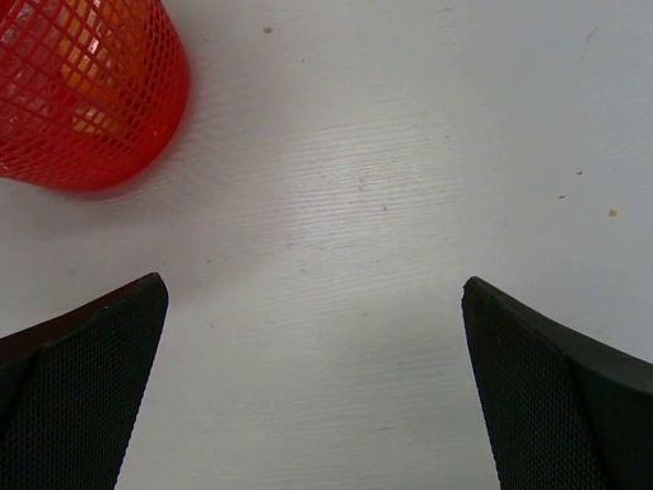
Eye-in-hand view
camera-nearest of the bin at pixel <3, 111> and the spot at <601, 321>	the bin at pixel <3, 111>
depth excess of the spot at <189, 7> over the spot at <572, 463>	342 millimetres
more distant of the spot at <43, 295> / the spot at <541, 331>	the spot at <43, 295>
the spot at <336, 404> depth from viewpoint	362 millimetres
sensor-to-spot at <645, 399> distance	63 millimetres
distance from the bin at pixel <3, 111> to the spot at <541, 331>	260 millimetres
